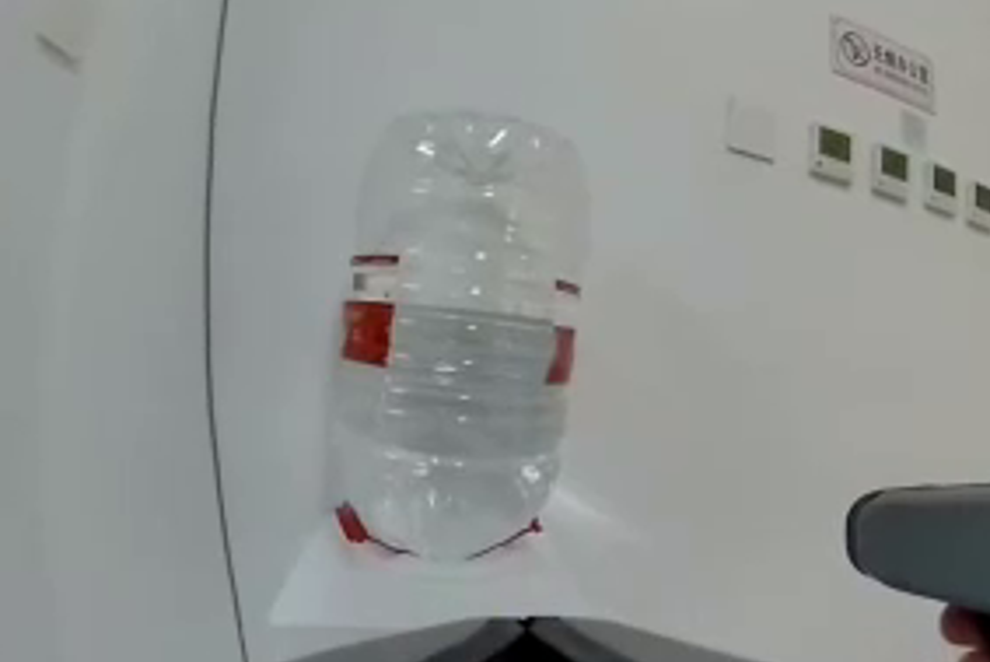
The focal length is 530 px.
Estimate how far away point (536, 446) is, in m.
0.513
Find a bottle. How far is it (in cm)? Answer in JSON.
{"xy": [463, 327], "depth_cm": 46.5}
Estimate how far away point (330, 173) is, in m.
0.656
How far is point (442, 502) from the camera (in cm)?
49.4
